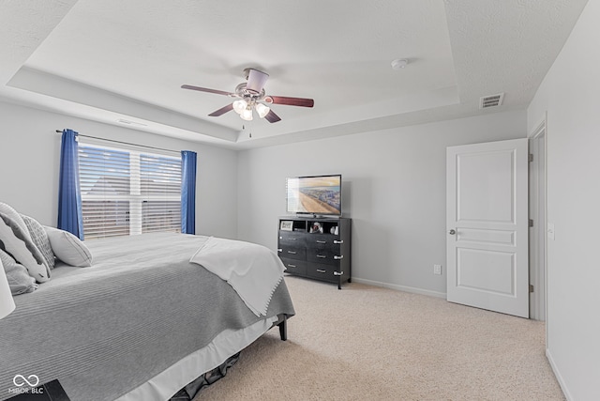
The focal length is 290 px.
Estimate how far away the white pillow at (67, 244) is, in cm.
177.3
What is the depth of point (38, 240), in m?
1.706
